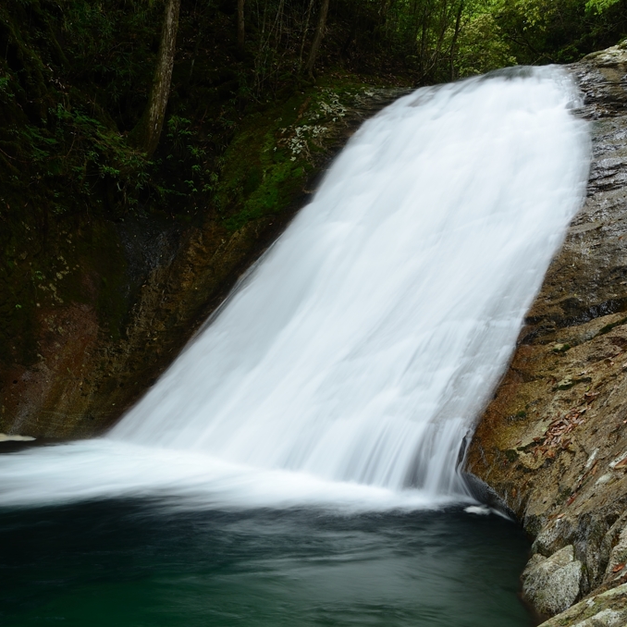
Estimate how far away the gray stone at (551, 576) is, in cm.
327.3
